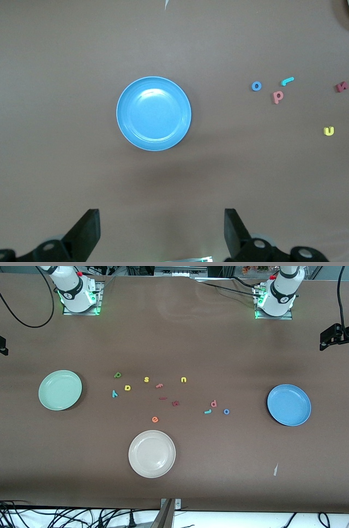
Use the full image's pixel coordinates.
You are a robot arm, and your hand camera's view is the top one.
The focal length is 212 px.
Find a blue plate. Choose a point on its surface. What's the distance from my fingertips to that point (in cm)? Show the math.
Where the fingertips would meet: at (162, 213), depth ≈ 16.4 cm
Blue plate: at (154, 114), depth ≈ 57.3 cm
Forward = object depth - fingertip depth = 57.3 - 16.4 = 40.9 cm
Right of the fingertips ≈ -5.0 cm
Down from the fingertips ≈ -11.4 cm
Straight-line distance = sqrt(forward^2 + right^2 + down^2) = sqrt(40.9^2 + (-5.0)^2 + (-11.4)^2) = 42.8 cm
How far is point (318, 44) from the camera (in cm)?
54.7
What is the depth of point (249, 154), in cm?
60.2
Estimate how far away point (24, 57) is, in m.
0.548
